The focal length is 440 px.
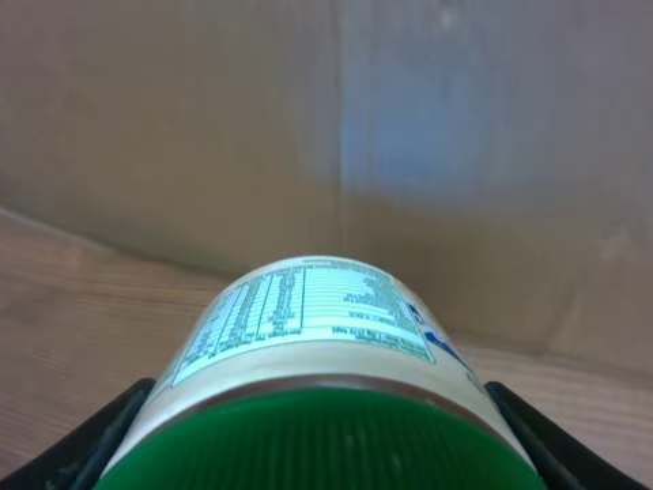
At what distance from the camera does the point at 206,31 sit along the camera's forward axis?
216mm

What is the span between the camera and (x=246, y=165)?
0.275m

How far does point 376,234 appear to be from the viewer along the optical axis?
0.915ft

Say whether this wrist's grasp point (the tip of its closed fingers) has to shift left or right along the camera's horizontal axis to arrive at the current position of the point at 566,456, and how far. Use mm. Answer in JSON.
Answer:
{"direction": "right", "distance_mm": 33}

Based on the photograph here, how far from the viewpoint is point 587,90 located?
0.573 ft

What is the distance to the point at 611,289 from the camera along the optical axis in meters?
0.243

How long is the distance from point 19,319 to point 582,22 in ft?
1.358

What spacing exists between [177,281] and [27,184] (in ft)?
0.541

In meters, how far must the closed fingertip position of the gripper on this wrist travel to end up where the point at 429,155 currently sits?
0.160

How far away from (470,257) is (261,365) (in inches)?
8.59

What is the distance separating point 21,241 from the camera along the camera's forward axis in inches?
16.08

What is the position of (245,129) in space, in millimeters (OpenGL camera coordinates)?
(-47, 66, -255)

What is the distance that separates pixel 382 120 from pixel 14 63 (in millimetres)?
242

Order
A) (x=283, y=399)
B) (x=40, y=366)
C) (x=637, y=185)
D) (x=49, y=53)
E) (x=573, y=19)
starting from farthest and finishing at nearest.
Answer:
1. (x=40, y=366)
2. (x=49, y=53)
3. (x=637, y=185)
4. (x=573, y=19)
5. (x=283, y=399)

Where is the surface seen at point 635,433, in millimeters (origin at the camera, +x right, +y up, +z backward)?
(194, -118, -270)

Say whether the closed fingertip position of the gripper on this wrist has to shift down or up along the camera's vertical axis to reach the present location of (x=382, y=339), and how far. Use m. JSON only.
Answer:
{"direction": "up", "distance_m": 0.018}

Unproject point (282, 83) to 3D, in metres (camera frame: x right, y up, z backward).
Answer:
(-0.022, 0.082, -0.223)

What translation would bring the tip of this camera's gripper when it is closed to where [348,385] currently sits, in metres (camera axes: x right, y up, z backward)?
(0.002, 0.014, 0.031)

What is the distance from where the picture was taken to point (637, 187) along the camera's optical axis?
19.6cm

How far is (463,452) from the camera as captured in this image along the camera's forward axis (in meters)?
0.059

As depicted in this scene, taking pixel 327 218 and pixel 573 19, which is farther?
pixel 327 218

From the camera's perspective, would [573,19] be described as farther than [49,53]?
No

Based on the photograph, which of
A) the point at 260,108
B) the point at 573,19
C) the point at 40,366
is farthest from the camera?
the point at 40,366

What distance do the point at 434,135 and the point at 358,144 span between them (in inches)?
1.62

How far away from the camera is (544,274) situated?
25.3 centimetres

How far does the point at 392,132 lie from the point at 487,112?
4.7 cm

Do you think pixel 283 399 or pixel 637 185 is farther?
pixel 637 185
